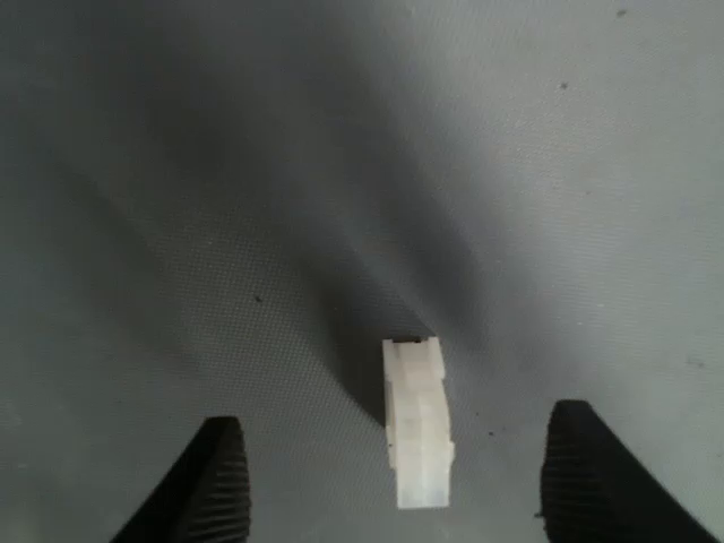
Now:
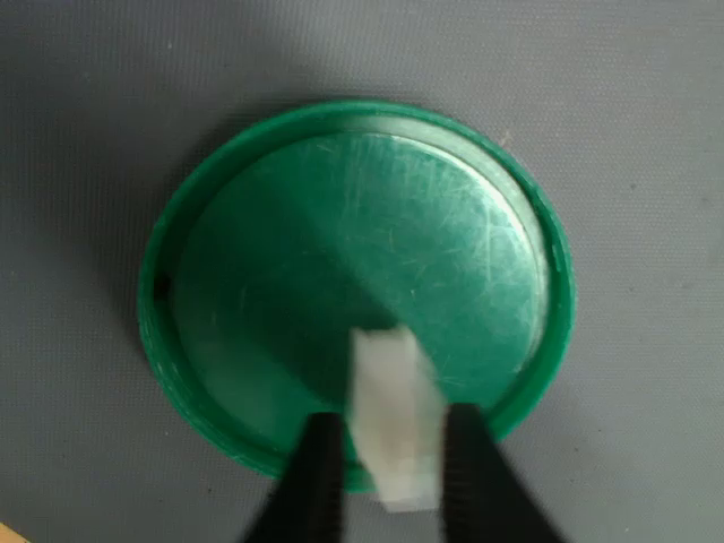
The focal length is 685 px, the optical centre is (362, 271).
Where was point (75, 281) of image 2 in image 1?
out of view
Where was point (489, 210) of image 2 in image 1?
out of view
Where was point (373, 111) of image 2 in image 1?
out of view
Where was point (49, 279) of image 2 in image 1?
out of view
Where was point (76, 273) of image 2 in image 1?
out of view
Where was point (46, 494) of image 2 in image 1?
out of view
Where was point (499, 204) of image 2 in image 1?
out of view
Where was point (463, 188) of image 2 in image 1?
out of view
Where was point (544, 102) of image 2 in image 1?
out of view
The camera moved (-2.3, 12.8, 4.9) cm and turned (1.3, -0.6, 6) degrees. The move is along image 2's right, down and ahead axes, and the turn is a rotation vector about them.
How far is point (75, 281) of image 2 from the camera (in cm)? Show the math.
Match in image 1: out of view, so can't triangulate
Depth by eye: about 14.0 cm
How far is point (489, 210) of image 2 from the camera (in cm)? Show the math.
Match in image 1: out of view, so can't triangulate
Depth by eye: about 13.4 cm
